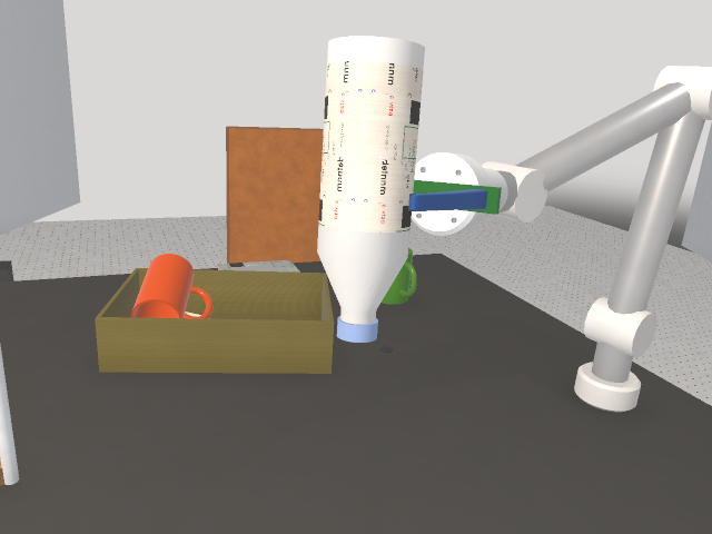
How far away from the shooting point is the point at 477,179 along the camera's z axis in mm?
494

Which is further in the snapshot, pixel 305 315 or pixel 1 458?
pixel 305 315

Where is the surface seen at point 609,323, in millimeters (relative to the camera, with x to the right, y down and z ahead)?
(313, 69, 720)

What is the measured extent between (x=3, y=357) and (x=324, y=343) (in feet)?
1.40

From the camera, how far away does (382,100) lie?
0.37 m

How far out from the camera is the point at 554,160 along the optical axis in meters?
0.64

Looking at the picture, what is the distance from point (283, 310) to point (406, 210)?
0.59m

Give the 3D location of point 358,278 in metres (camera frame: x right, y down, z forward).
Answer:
(0.002, 0.008, 0.397)

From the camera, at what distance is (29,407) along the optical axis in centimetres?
66.7

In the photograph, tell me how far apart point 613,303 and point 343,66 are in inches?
20.14

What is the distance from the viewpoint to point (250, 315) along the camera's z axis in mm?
949

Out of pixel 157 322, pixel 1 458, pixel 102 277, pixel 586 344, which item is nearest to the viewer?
pixel 1 458

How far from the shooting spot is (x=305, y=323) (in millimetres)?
760

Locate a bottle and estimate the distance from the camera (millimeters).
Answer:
(367, 171), 377 millimeters

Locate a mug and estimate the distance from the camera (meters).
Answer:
[169,289], 0.778 meters

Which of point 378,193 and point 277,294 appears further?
point 277,294

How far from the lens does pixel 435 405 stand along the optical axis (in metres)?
0.73

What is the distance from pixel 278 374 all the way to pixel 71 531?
32.3 cm

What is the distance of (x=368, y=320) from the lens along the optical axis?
419 millimetres
